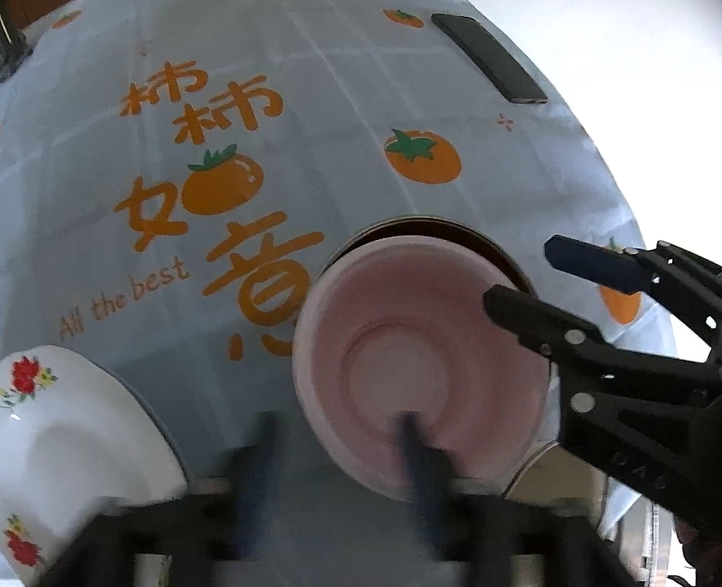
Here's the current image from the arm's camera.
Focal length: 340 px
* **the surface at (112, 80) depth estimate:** 21 cm
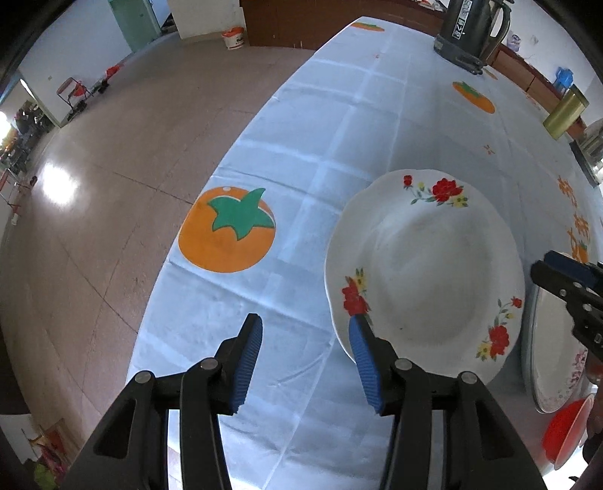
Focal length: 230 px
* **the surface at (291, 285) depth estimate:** 17 cm
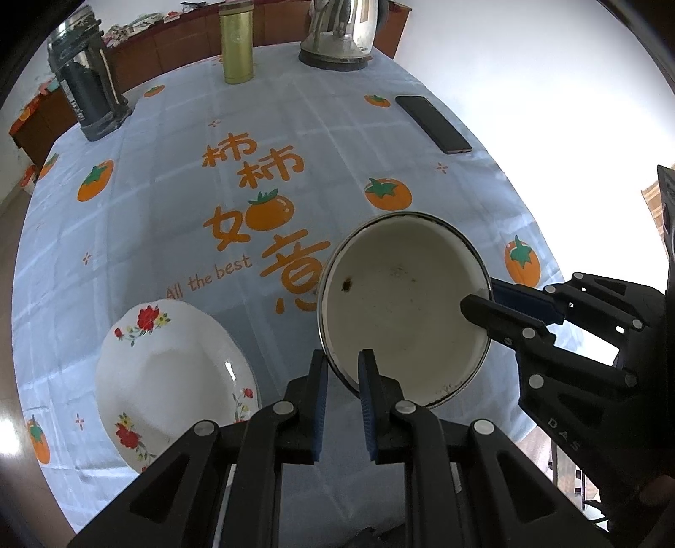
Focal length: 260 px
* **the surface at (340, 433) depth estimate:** 22 cm
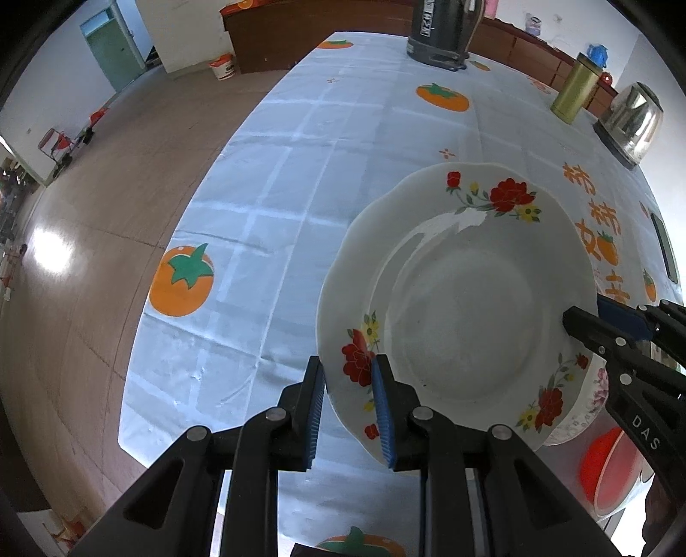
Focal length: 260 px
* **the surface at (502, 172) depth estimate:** 11 cm
